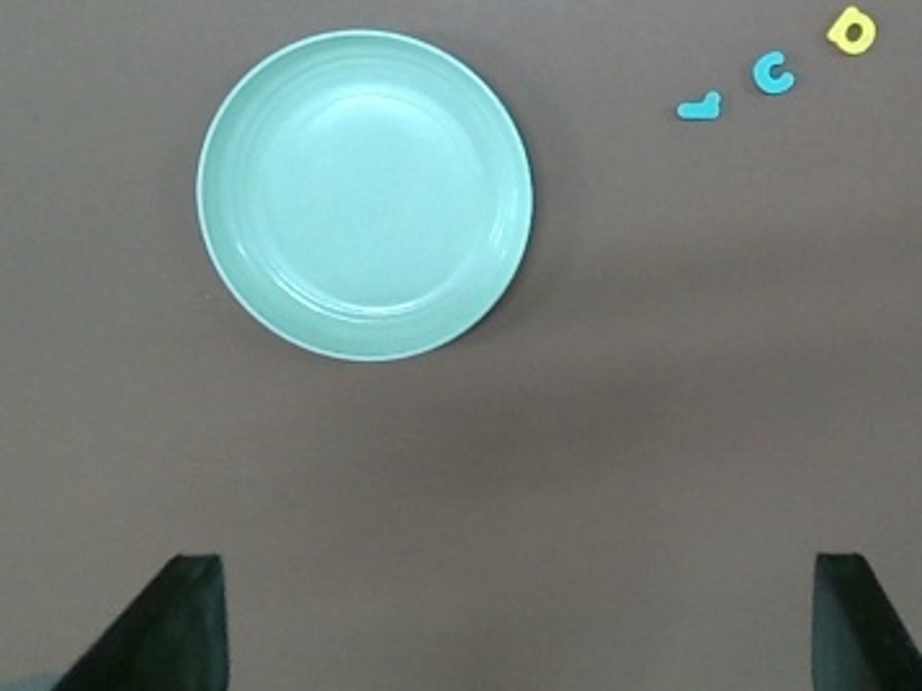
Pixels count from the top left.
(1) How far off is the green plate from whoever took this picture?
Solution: roughly 60.6 cm
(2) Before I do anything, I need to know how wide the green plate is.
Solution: roughly 19.8 cm
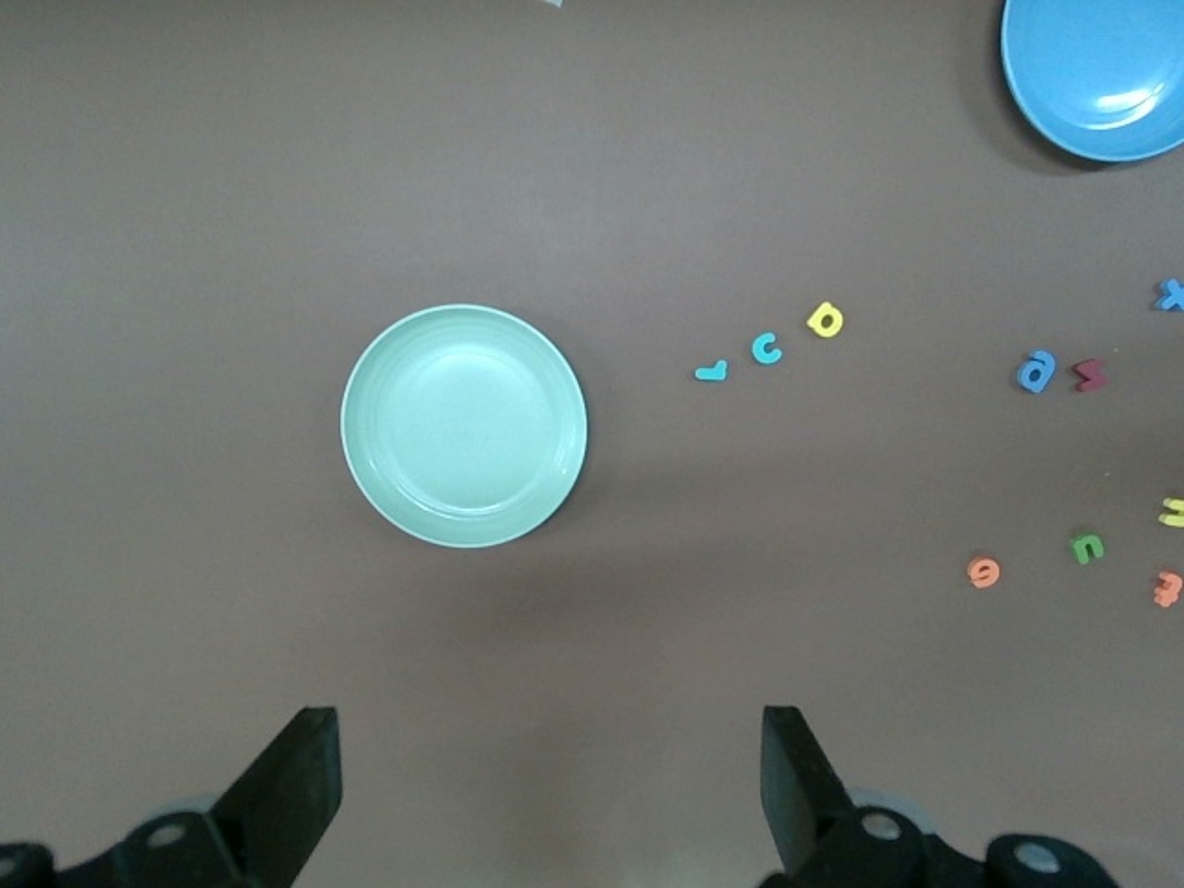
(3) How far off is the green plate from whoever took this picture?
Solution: roughly 59.3 cm
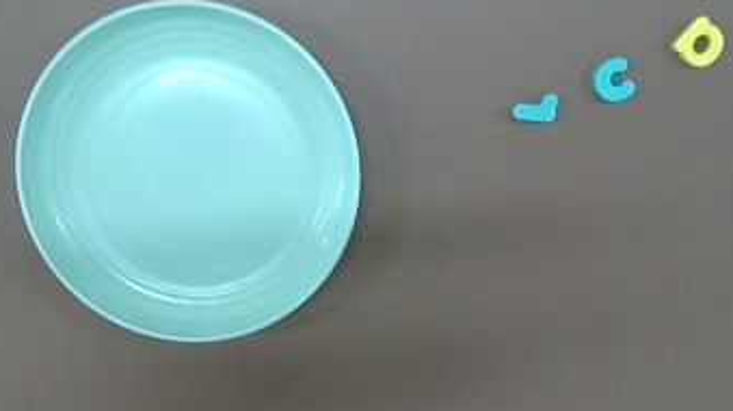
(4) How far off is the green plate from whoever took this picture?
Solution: roughly 50.1 cm
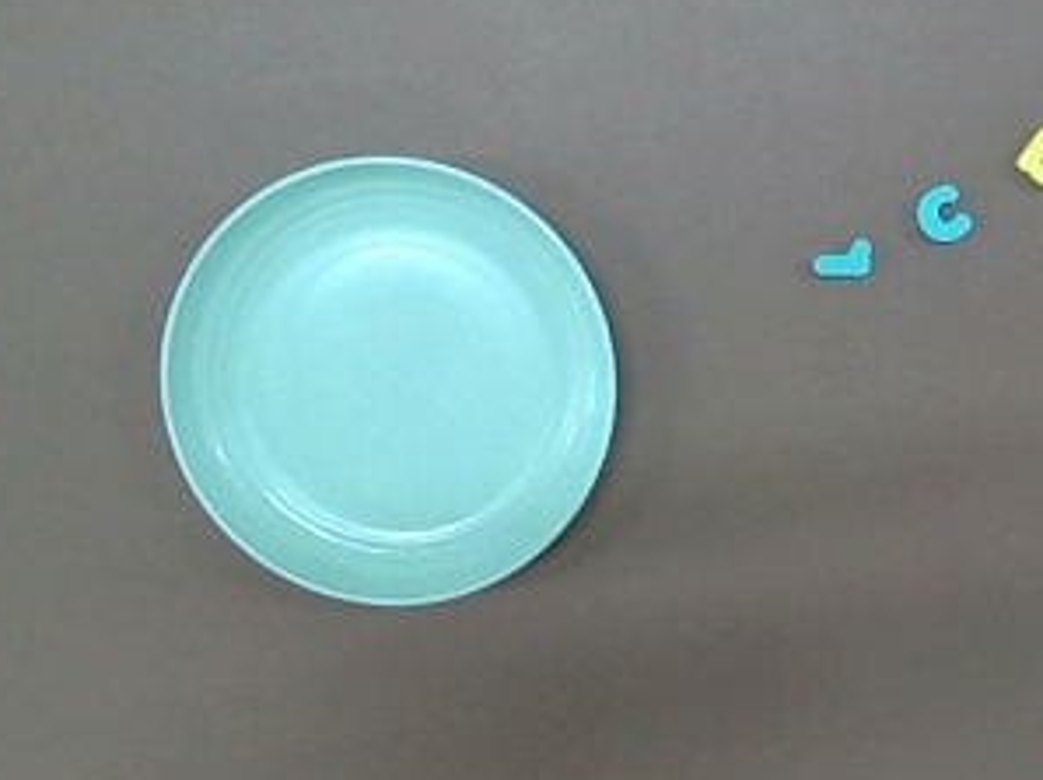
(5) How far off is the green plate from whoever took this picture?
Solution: roughly 60.6 cm
